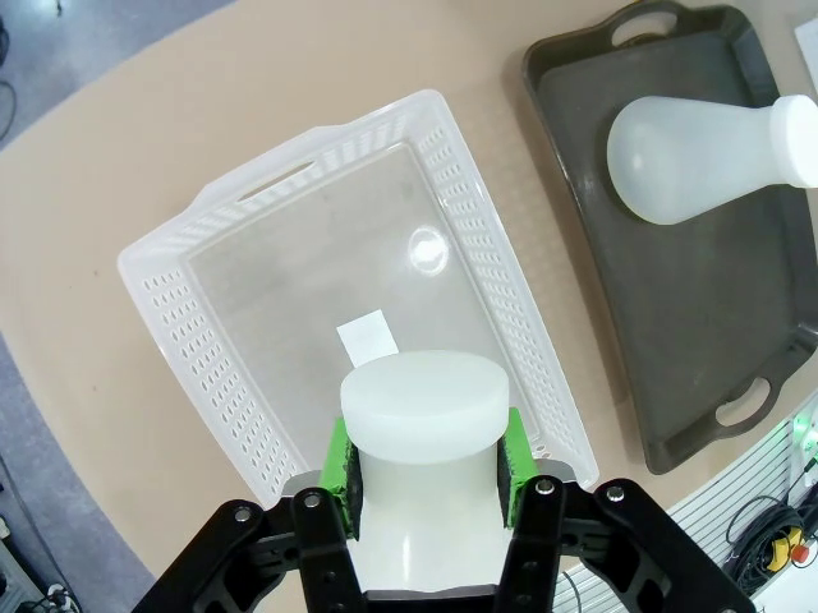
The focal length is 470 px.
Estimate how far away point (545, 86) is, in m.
0.312
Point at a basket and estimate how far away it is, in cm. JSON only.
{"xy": [242, 344], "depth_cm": 32.5}
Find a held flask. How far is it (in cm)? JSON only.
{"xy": [427, 422], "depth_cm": 12.2}
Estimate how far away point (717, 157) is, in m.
0.226
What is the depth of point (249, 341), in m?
0.325
